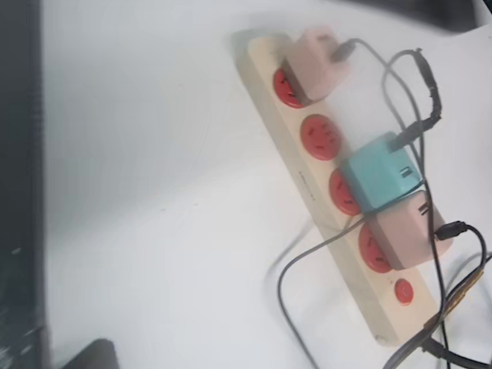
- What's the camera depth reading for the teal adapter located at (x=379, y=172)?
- 27.2 centimeters
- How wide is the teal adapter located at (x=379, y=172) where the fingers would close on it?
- 4.9 centimeters
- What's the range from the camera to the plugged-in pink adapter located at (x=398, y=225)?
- 26.9 centimeters
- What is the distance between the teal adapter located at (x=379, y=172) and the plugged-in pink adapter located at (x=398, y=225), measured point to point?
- 3.7 centimeters
